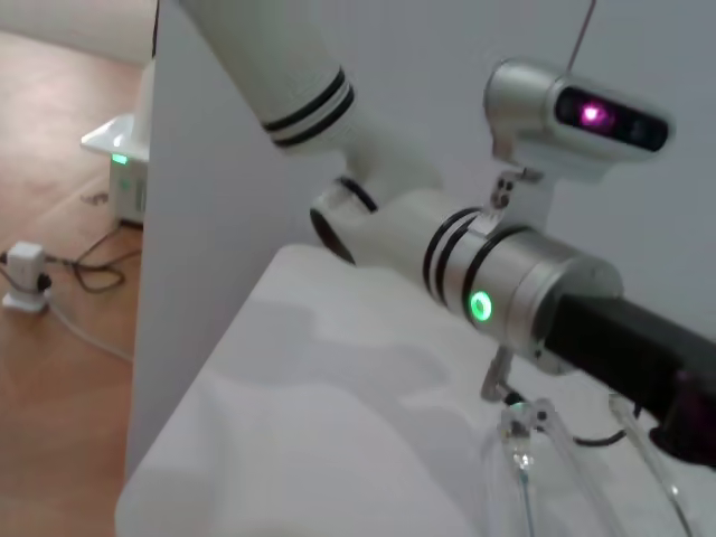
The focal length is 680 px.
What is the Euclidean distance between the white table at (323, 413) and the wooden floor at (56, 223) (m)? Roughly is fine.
1.6 meters.
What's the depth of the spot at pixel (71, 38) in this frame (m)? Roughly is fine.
3.1 meters.
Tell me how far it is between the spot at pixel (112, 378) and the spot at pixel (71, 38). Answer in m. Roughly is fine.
2.3 meters.
